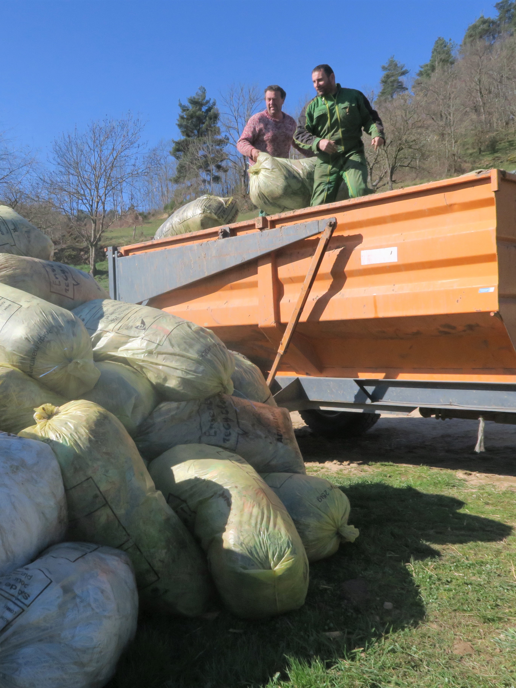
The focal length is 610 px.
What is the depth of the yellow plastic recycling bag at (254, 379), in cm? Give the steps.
Edges: (230, 351), (276, 405)
Real size ≈ 44.7 cm
Size in pixels = √((276 - 230)² + (405 - 351)²) = 71 px
Distance from the camera = focal length · real size / size in pixels = 610 · 44.7 / 71 = 384.0 cm
